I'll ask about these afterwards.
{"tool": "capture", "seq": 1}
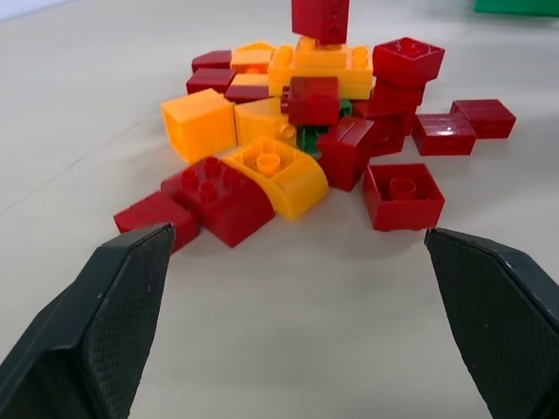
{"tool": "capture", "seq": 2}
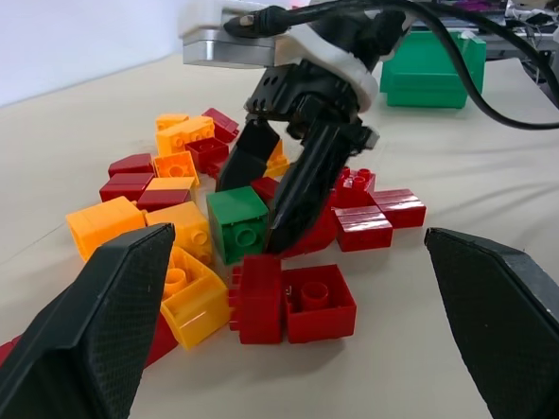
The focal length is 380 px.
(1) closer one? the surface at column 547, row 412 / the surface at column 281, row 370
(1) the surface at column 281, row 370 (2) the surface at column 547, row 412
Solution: 2
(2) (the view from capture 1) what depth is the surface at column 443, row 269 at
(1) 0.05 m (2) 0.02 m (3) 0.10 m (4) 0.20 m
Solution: 3
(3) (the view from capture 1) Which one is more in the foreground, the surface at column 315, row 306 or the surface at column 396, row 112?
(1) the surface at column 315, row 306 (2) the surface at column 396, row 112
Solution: 1
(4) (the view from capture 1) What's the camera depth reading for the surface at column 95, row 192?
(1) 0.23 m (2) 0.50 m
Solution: 1
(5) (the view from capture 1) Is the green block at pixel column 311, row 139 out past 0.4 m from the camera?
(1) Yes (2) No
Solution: 2
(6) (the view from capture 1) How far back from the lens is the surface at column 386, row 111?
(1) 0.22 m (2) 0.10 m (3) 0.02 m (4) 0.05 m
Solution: 1
